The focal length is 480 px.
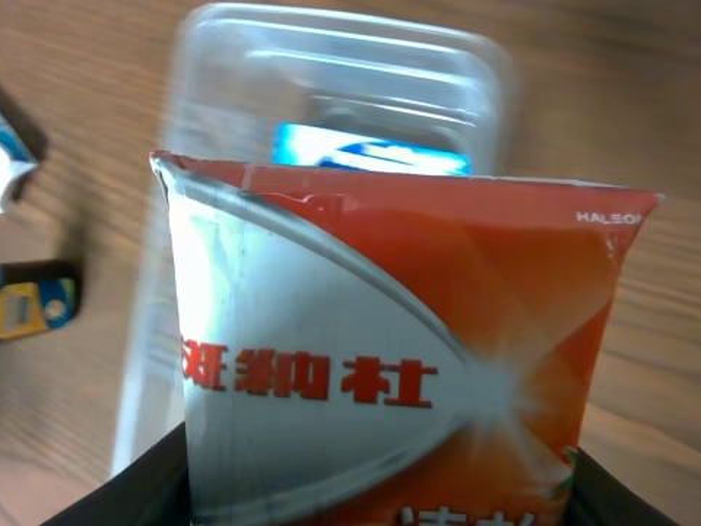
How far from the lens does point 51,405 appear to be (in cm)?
37.8

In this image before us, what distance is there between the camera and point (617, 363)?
0.790 ft

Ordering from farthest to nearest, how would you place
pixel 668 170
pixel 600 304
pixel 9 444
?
pixel 9 444, pixel 668 170, pixel 600 304

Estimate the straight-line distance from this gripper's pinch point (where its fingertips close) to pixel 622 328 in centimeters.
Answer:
19.8

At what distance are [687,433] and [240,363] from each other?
0.262 metres

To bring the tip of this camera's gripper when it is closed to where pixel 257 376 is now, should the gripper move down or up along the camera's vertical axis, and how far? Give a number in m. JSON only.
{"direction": "up", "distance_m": 0.020}

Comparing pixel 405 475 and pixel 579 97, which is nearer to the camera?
pixel 405 475

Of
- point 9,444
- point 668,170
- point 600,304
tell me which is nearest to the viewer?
point 600,304

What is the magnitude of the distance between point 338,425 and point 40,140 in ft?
1.280

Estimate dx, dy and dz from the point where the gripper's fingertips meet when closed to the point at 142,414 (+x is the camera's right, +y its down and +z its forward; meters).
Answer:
(-0.154, 0.075, 0.254)

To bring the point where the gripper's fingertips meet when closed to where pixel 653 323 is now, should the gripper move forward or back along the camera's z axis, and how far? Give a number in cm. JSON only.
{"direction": "forward", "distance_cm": 13.8}

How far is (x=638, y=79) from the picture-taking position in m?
0.225

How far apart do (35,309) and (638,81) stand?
383mm

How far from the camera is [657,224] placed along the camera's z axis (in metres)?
0.229

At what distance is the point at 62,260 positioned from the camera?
36.0cm

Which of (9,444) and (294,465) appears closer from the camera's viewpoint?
(294,465)

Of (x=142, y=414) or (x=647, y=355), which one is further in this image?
(x=142, y=414)

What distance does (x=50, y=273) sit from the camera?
0.333 meters

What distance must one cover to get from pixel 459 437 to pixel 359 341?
1.8 centimetres

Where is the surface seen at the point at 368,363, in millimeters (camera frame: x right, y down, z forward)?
(2, 13, 61)

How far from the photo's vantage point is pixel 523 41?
0.791ft

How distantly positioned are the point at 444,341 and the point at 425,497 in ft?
0.069

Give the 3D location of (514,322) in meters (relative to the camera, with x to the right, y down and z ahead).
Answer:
(0.021, 0.008, 0.059)

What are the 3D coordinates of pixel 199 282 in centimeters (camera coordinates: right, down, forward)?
(-2.0, 0.3, 6.3)

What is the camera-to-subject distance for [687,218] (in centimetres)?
22.4

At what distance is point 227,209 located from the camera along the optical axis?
0.062 metres

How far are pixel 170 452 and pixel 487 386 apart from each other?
46 millimetres
